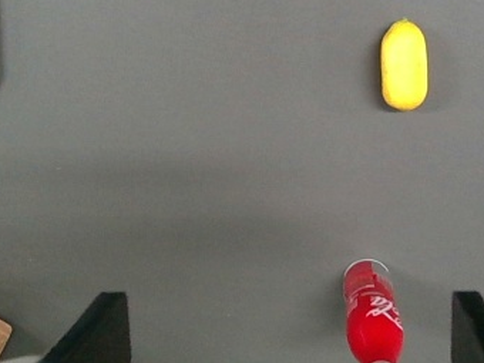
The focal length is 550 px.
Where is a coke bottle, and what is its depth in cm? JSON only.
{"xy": [373, 319], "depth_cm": 49.3}
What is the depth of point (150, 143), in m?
0.58
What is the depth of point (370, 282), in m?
0.56
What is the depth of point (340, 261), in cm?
60.7
